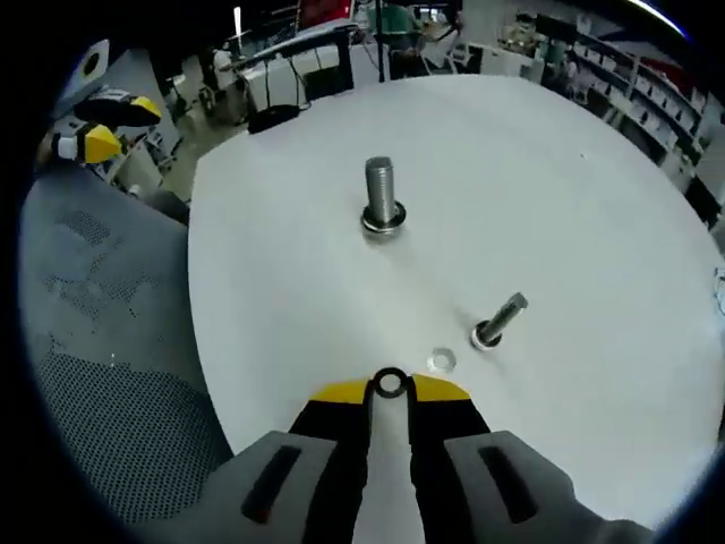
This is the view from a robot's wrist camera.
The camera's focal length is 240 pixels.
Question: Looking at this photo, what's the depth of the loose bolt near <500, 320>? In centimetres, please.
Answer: Around 11.3 cm.

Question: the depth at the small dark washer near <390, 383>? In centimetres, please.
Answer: Around 12.1 cm.

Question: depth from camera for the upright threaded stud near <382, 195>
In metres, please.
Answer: Around 0.164 m.

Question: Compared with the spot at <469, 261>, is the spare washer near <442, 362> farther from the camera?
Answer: Nope.

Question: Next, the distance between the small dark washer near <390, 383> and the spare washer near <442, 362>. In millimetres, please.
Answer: Around 41 mm.

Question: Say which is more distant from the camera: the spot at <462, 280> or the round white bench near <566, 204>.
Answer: The round white bench near <566, 204>.

